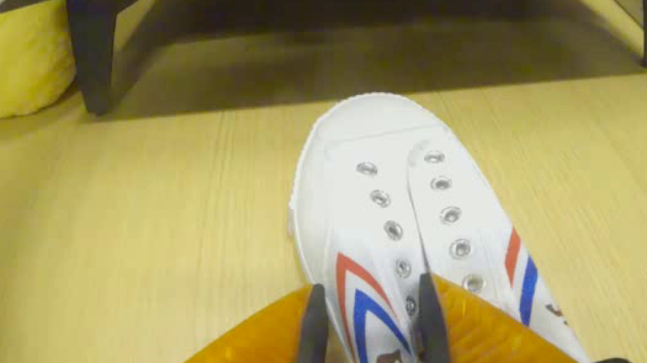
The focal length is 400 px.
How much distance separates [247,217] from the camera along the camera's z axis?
20.3 cm

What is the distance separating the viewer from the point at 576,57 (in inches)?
10.14

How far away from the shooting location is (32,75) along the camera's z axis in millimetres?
219

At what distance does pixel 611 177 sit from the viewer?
192mm

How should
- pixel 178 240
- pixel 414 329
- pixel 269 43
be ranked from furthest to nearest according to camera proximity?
1. pixel 269 43
2. pixel 178 240
3. pixel 414 329

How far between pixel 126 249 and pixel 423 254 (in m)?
0.151

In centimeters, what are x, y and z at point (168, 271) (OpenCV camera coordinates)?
(-7.9, 5.5, 18.6)

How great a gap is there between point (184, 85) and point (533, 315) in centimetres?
26.4

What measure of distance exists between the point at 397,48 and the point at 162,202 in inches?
8.05

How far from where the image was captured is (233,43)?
0.291m

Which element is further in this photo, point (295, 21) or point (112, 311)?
point (295, 21)

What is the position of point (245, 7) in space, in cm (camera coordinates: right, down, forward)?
(-7.6, -17.5, 32.3)

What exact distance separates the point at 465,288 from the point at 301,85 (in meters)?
0.181

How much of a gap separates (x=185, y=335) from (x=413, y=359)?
0.337 ft

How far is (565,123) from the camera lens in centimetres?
22.0

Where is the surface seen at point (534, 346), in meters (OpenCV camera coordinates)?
(0.057, 0.058, 0.094)

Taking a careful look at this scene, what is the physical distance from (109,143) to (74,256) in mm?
92

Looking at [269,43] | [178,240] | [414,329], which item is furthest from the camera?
[269,43]

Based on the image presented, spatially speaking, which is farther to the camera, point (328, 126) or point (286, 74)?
point (286, 74)

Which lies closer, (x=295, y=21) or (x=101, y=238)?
(x=101, y=238)

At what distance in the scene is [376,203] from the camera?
0.164 meters

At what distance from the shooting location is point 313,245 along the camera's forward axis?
0.519 ft

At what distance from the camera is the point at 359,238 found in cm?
15.4
